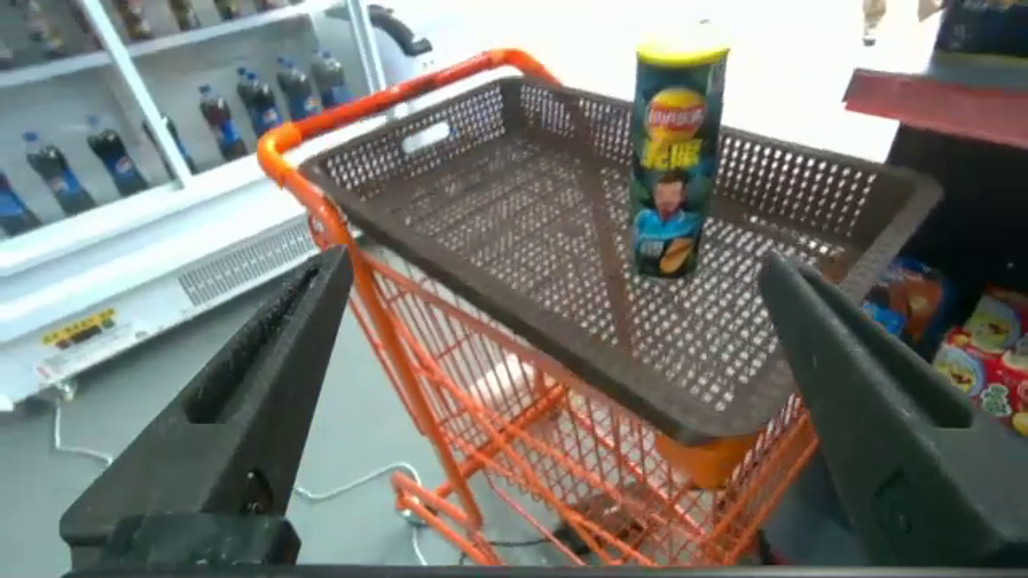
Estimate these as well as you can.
1. To spot the red shelf lip near the end of an edge-to-edge sweep of the photo, should the sweep begin at the left or right edge? Format: JSON
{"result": "left"}
2. Turning the image 90 degrees clockwise, in which half would the red shelf lip land, top or bottom? Format: JSON
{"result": "bottom"}
